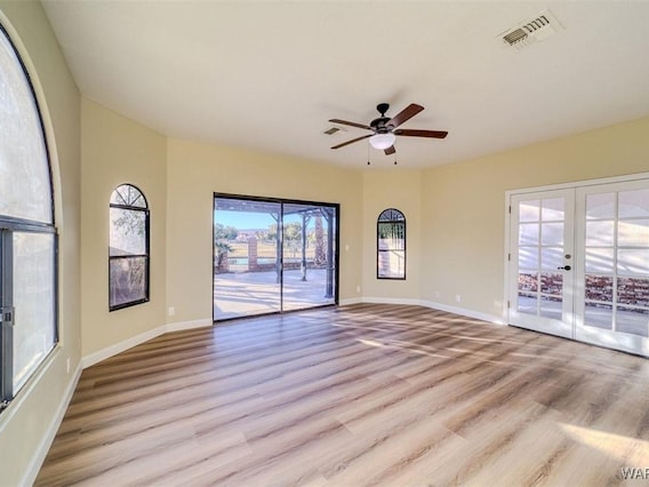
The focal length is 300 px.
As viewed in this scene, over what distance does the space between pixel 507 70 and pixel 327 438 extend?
3.34 metres

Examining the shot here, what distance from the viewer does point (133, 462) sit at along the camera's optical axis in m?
1.83

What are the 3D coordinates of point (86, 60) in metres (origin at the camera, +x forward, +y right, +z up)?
(2.50, -2.04, 1.57)

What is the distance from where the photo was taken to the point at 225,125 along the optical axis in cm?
386

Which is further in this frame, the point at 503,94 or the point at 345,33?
the point at 503,94

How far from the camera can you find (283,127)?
3.92m

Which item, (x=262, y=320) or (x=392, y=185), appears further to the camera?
(x=392, y=185)

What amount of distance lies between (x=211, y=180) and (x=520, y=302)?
5341mm

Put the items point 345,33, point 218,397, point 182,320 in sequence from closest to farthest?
point 345,33
point 218,397
point 182,320

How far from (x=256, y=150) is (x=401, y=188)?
3.17m

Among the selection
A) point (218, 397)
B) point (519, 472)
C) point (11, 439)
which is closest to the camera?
point (11, 439)

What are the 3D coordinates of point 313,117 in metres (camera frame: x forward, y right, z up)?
(3.58, -0.14, 1.53)

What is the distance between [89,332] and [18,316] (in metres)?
1.83

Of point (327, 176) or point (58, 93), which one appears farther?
point (327, 176)

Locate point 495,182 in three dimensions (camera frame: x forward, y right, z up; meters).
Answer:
(5.11, 2.91, 1.05)

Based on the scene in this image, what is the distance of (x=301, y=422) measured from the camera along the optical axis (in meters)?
2.26

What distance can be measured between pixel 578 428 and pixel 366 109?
340 centimetres

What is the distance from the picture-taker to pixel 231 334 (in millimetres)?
4337

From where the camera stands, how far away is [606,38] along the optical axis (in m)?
2.22

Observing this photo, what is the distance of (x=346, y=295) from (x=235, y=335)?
2.73 meters

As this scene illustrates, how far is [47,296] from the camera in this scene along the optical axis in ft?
7.07

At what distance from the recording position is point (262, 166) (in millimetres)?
5252

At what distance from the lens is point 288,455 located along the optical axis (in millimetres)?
1917
